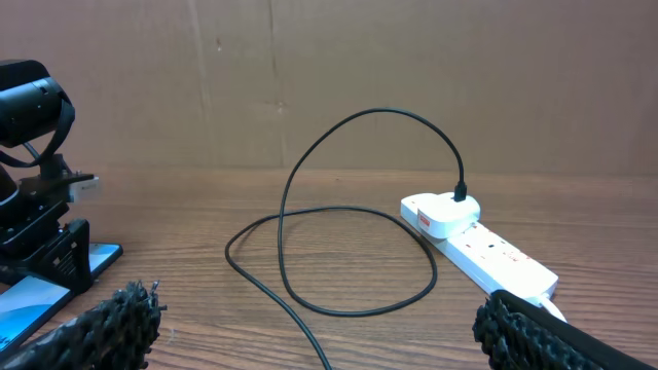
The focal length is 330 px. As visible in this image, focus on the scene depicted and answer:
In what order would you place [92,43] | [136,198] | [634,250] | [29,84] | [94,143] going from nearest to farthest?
[29,84] < [634,250] < [136,198] < [92,43] < [94,143]

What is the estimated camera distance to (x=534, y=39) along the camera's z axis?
0.507 m

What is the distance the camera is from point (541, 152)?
1.890 feet

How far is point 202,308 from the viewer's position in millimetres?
334

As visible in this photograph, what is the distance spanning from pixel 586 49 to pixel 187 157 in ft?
2.348

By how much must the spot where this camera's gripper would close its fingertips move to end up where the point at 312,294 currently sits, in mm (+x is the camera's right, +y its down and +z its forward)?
(-14, 81, 252)

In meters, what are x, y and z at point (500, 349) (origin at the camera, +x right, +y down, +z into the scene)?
(0.046, 0.044, 0.088)

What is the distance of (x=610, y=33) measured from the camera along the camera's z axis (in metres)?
0.490

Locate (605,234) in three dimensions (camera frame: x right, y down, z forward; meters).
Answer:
(0.352, 0.065, 0.417)

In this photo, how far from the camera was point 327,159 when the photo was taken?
0.637 m

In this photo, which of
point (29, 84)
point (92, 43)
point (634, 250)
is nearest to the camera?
point (29, 84)

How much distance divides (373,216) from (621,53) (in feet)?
1.474

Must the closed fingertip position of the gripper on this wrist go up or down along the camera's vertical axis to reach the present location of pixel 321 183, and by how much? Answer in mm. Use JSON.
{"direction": "up", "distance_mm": 35}

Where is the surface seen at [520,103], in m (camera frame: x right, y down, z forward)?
(0.322, -0.133, 0.548)

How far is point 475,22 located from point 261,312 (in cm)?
50.9

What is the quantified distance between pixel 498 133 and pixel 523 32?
15.9 centimetres

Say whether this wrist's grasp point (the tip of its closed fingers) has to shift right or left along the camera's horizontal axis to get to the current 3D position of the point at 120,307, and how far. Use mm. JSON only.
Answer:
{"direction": "left", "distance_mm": 48}

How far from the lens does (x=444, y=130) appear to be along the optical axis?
584mm

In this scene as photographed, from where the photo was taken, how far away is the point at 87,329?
6.8 centimetres

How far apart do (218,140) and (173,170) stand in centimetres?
11.3

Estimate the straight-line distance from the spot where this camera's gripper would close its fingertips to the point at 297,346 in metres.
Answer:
0.225

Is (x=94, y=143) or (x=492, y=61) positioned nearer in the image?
(x=492, y=61)

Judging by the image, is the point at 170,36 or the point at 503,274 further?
the point at 170,36

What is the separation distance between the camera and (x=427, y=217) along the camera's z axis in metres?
0.385

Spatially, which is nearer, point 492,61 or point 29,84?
point 29,84

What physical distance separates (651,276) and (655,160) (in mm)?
326

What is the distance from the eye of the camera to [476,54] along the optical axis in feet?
1.730
